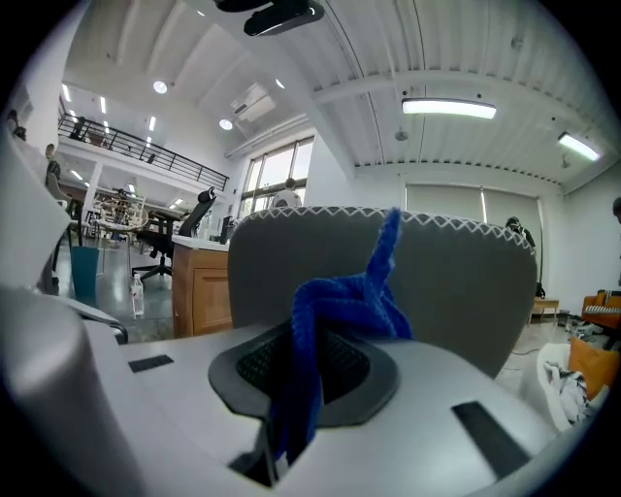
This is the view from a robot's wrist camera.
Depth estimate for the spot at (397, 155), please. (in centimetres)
231.2 centimetres

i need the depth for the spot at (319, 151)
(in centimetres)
358.2 centimetres

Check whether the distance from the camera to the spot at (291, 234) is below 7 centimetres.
Nope

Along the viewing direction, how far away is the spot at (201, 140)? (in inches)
178.8 inches

